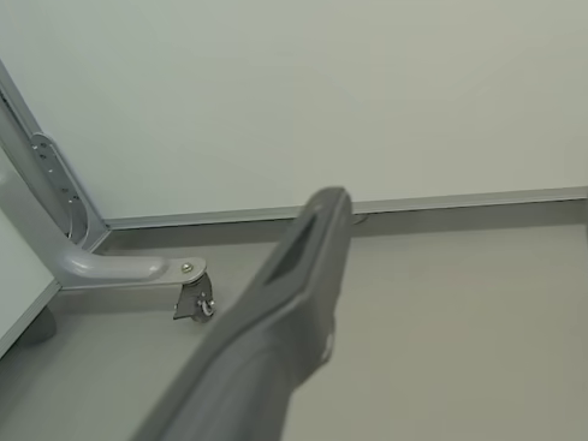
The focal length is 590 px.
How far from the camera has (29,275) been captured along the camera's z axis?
885 millimetres

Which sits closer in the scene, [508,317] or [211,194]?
[508,317]

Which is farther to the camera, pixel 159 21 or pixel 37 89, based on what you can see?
pixel 37 89

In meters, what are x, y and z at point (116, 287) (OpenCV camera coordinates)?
(-0.234, 0.089, 0.903)

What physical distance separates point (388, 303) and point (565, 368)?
0.803ft

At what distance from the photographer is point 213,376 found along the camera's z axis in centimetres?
7.9

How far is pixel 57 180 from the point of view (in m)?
0.976

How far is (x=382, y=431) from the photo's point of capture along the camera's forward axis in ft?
2.113

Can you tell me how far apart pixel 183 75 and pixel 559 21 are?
47.9 centimetres

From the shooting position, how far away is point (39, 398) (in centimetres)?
88.0

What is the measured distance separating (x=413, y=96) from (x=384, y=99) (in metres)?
0.037

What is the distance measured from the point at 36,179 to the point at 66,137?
0.072 metres

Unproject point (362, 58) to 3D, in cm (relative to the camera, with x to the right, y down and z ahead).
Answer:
(8.0, -19.6, 70.6)

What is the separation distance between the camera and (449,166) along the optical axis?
30.01 inches

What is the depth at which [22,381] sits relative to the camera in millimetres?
920

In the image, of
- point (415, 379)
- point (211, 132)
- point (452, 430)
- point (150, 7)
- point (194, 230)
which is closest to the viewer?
point (452, 430)

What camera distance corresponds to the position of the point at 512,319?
68.8 cm

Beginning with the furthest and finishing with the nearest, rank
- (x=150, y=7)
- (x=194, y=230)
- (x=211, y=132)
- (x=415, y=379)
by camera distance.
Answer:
1. (x=194, y=230)
2. (x=211, y=132)
3. (x=150, y=7)
4. (x=415, y=379)

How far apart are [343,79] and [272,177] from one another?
19.5 centimetres

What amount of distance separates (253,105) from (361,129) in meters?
0.145

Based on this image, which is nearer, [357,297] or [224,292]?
[357,297]

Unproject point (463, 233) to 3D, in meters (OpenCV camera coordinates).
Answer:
(0.242, 0.022, 0.836)

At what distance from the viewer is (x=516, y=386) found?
2.033 feet
